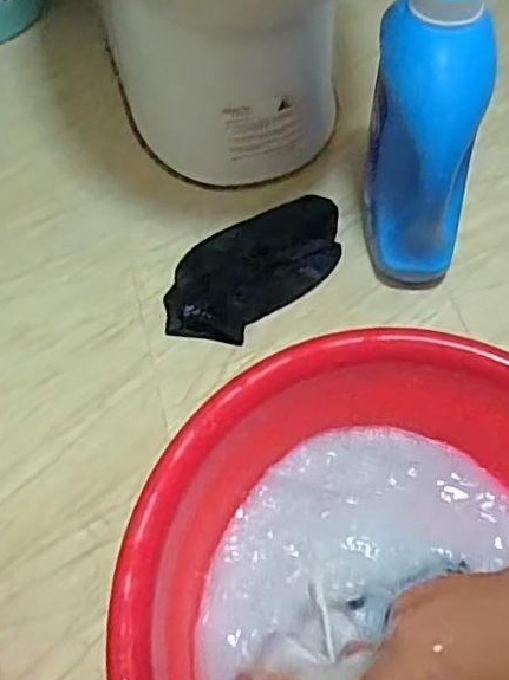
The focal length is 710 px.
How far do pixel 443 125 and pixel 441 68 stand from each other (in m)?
0.053

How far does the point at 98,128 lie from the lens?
81.5 centimetres

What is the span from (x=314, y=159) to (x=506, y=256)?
0.227 m

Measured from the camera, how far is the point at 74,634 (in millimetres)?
585

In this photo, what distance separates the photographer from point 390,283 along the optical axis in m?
0.706

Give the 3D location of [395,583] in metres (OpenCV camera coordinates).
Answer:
(0.107, 0.179, 0.573)

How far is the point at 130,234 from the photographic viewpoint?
746 mm

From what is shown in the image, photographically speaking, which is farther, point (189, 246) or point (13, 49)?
point (13, 49)

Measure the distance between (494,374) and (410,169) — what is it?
0.670ft

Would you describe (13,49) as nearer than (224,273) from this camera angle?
No

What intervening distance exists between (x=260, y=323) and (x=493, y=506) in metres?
0.259

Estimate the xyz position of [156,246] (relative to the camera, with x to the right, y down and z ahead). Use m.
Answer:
(-0.103, -0.102, 0.739)

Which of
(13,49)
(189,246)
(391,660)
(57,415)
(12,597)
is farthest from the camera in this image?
(13,49)

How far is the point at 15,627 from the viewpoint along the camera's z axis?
23.05 inches

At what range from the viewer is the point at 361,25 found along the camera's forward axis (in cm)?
88.1

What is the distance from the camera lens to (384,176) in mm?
639

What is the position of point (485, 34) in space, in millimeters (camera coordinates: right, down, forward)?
(188, -248, 541)

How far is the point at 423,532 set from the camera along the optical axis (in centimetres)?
58.7

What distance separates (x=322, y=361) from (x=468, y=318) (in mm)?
218

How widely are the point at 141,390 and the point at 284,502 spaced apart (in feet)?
0.556

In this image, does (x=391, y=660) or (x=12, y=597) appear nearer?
(x=391, y=660)

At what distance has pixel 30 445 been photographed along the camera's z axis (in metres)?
0.653

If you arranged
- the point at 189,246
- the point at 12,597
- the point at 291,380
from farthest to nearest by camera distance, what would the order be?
the point at 189,246 > the point at 12,597 > the point at 291,380
